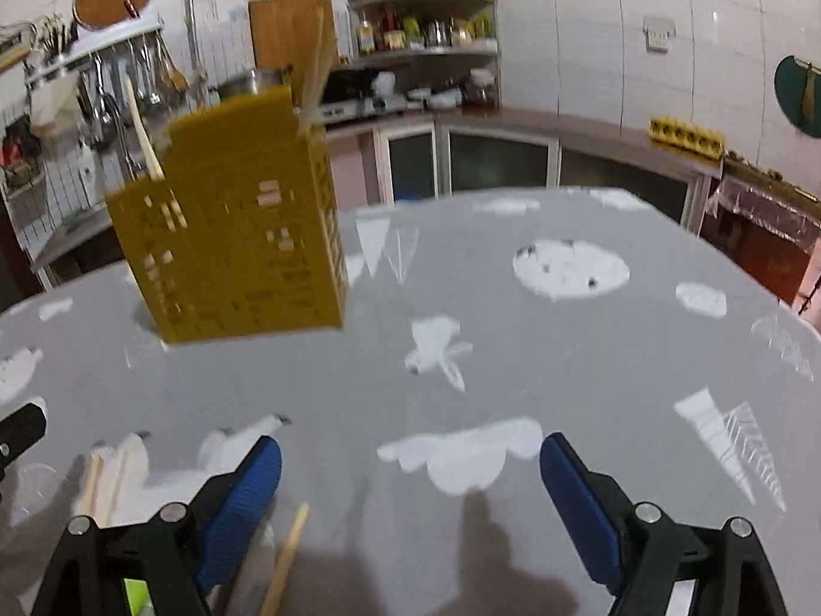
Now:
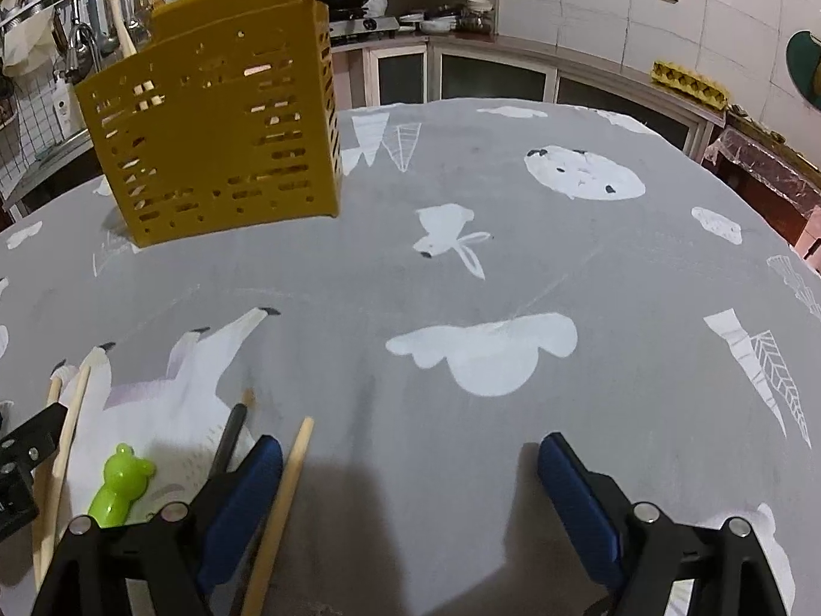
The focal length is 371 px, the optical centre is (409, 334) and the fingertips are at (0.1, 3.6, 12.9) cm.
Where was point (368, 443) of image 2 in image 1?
[360, 530]
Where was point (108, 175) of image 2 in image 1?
[137, 276]
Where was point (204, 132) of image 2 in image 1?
[222, 253]
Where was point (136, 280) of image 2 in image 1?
[167, 377]
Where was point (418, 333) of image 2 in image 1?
[404, 441]
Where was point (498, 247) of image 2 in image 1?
[480, 356]
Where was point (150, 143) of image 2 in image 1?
[175, 258]
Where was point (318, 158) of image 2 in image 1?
[322, 279]
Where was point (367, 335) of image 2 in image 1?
[362, 442]
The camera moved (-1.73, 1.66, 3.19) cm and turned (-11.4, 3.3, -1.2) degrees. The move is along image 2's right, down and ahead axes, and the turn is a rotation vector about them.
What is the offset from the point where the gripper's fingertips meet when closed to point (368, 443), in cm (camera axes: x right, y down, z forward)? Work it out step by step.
In image 1: (360, 530)
Lens distortion: too large to triangulate
Depth: about 12.1 cm
Right of the camera: about -1.4 cm
Down from the camera: about 3.7 cm
From the fingertips = (right, down, depth) - fingertips = (-1.4, 3.7, 12.1) - (0.1, 3.6, 12.9) = (-1.5, 0.1, -0.8) cm
Between the fingers? yes
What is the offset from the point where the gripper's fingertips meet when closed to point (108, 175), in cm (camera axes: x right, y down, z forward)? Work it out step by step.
In image 1: (137, 276)
Lens distortion: too large to triangulate
Depth: about 16.1 cm
Right of the camera: about -19.2 cm
Down from the camera: about -10.2 cm
From the fingertips = (right, down, depth) - fingertips = (-19.2, -10.2, 16.1) - (0.1, 3.6, 12.9) = (-19.3, -13.8, 3.2) cm
Between the fingers? no
